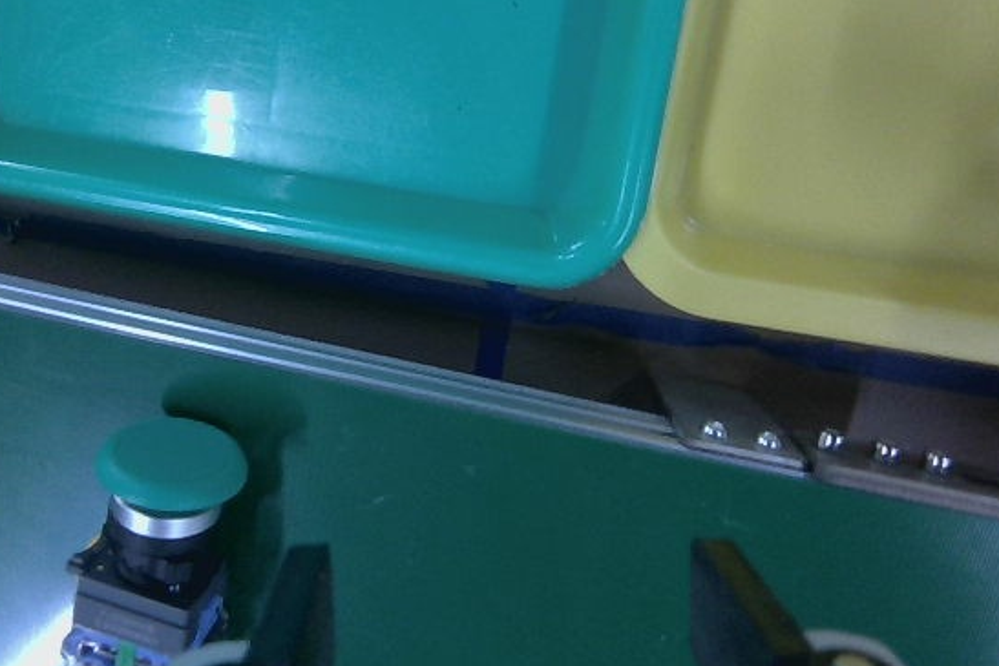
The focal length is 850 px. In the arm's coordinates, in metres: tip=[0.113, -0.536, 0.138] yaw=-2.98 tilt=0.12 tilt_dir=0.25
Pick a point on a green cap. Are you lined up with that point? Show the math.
Green cap: pixel (168, 466)
Spot straight below the gripper: (520, 457)
Error right in the picture ≈ -0.097 m
Error up in the picture ≈ -0.001 m
Picture right, in the arm's axes = (cos(yaw), sin(yaw)) = (cos(-2.98), sin(-2.98)) = (-0.987, -0.161)
Picture up, in the arm's axes = (-sin(yaw), cos(yaw)) = (0.161, -0.987)
Move = error right × picture right + error up × picture up = -0.097 × (-0.987, -0.161) + (-0.001) × (0.161, -0.987) = (0.096, 0.017) m
Target = tip + move = (0.113, -0.536) + (0.096, 0.017) = (0.209, -0.519) m
Length of the move = √(0.096² + 0.017²) = 0.097 m
Lined up (within 0.02 m)? 0.097 ≥ 0.02, so no
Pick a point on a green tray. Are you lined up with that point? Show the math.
Green tray: pixel (388, 48)
Spot straight below the gripper: (520, 457)
Error right in the picture ≈ -0.043 m
Error up in the picture ≈ 0.119 m
Picture right, in the arm's axes = (cos(yaw), sin(yaw)) = (cos(-2.98), sin(-2.98)) = (-0.987, -0.161)
Picture up, in the arm's axes = (-sin(yaw), cos(yaw)) = (0.161, -0.987)
Move = error right × picture right + error up × picture up = -0.043 × (-0.987, -0.161) + 0.119 × (0.161, -0.987) = (0.062, -0.111) m
Target = tip + move = (0.113, -0.536) + (0.062, -0.111) = (0.175, -0.647) m
Length of the move = √(0.062² + (-0.111)²) = 0.127 m
Lined up (within 0.02 m)? 0.127 ≥ 0.02, so no
